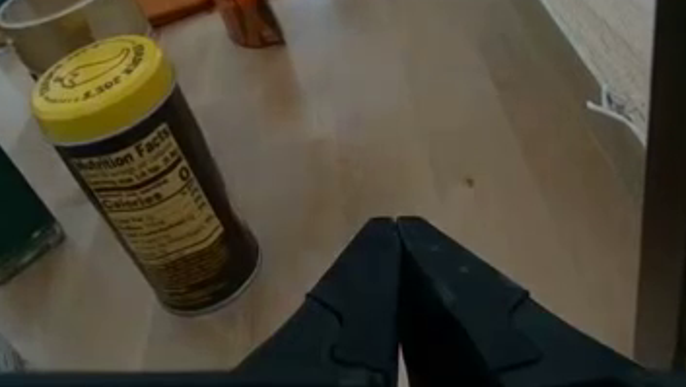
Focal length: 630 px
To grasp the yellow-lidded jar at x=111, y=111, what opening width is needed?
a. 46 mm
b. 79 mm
a.
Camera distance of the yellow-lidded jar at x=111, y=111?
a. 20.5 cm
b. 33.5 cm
a.
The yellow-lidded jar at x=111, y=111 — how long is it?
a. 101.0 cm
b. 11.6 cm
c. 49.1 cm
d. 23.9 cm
b.
